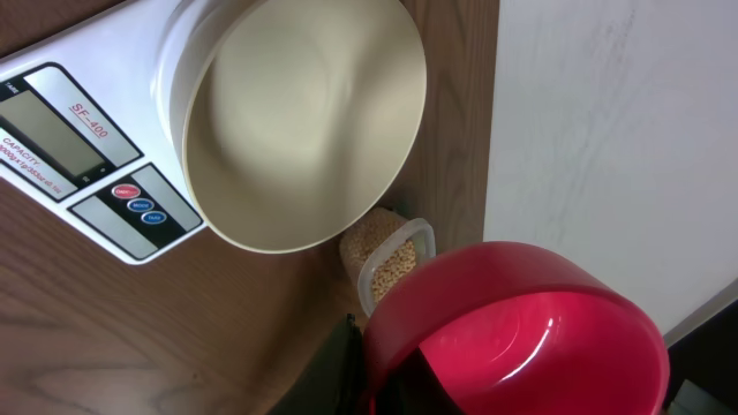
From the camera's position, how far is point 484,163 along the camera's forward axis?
649mm

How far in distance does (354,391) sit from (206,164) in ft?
0.660

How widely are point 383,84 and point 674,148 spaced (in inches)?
13.67

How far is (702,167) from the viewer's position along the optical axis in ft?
1.292

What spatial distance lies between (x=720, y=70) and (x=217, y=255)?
1.580 ft

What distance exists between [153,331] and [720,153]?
57.8cm

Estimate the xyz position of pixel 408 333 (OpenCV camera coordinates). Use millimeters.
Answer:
(7, 25, 74)

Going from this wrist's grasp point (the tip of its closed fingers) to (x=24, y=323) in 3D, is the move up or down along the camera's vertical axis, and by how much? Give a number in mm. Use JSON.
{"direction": "down", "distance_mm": 47}

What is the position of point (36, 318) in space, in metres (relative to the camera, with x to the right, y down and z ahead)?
(-0.239, 0.079, 0.264)

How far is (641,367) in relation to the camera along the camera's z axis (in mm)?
88

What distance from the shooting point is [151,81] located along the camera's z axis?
214 mm

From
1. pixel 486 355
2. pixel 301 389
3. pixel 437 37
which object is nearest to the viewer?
pixel 301 389

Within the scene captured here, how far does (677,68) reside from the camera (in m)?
0.350

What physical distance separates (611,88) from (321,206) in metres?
0.352

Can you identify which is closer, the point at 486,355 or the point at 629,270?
the point at 486,355

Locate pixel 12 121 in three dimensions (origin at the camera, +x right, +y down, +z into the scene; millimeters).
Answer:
(-182, -44, 187)

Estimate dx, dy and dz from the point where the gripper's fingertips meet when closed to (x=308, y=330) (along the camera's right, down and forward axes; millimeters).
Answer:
(-90, 142, 440)

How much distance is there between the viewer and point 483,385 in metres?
0.111

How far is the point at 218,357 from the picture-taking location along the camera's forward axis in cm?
42.9

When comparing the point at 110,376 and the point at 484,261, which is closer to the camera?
the point at 484,261

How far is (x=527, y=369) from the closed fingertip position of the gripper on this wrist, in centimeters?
5.0

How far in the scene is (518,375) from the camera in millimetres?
111

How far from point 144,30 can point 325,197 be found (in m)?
0.153

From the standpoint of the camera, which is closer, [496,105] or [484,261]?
[484,261]

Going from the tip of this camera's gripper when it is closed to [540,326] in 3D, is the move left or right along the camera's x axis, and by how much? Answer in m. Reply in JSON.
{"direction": "right", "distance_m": 0.047}

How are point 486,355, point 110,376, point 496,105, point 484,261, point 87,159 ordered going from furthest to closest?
point 496,105 > point 110,376 > point 87,159 > point 486,355 > point 484,261

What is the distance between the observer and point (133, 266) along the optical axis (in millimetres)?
294
